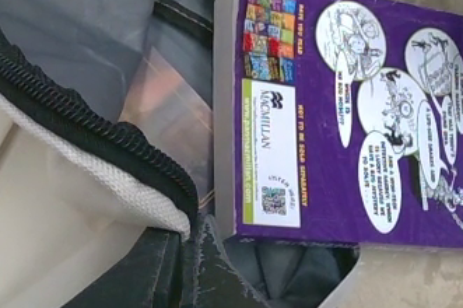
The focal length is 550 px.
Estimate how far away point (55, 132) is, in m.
0.13
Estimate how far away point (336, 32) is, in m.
0.28
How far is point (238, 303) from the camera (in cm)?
8.5
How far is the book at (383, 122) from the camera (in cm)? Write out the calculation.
Actual size ≈ 13.0 cm
Opposite edges: (378, 244), (390, 0)
Size in pixels = √((390 - 378)² + (244 - 0)²) = 244 px
Distance from the camera = focal length · actual size / size in pixels = 550 · 13.0 / 244 = 29.3 cm
